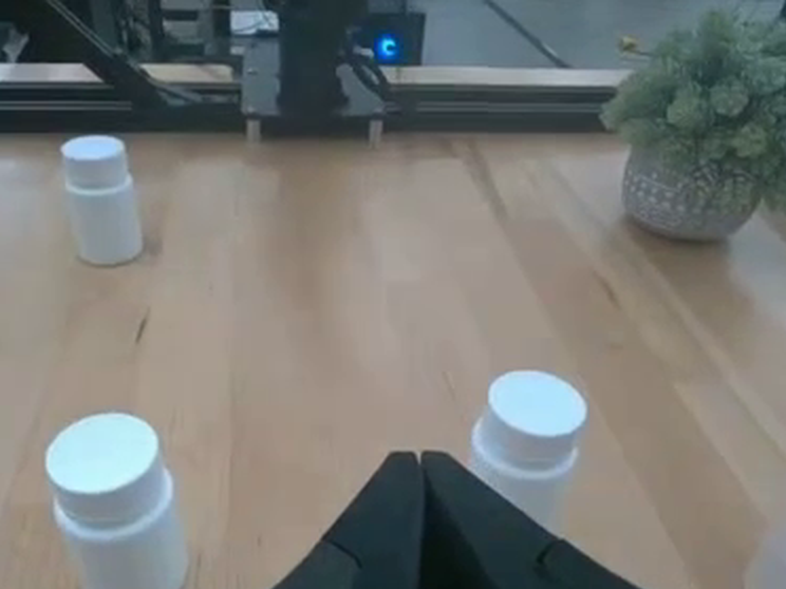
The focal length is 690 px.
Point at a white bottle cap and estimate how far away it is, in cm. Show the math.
Position in the image: (533, 419)
Endpoints: (488, 404), (577, 432)
Apparent size = √((577 - 488)² + (432 - 404)²) = 93 px
Actual size ≈ 3.3 cm
Depth = focal length · actual size / apparent size = 690 · 3.3 / 93 = 24.5 cm
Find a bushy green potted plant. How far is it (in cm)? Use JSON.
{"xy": [736, 112], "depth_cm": 40.4}
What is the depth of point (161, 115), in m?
0.596
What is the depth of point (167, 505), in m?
0.235
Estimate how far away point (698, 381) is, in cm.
37.4
